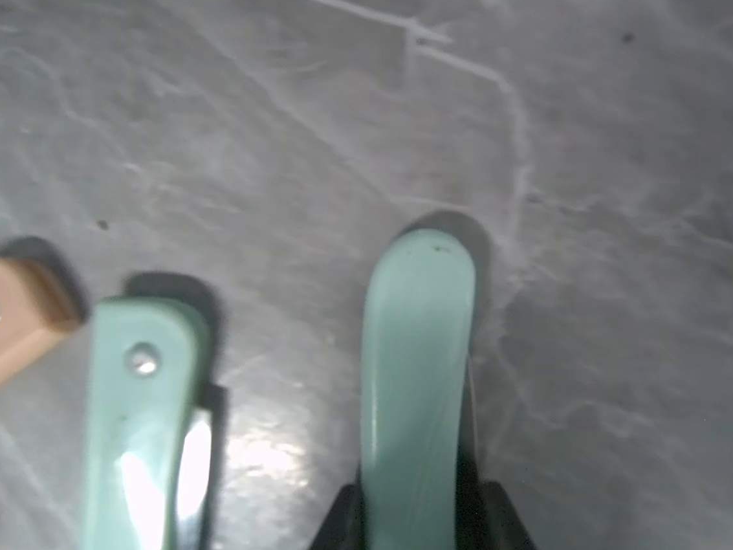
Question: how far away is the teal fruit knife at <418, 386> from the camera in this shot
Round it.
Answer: ~8cm.

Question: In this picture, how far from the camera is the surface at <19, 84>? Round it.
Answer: ~9cm.

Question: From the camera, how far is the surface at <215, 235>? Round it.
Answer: ~9cm.

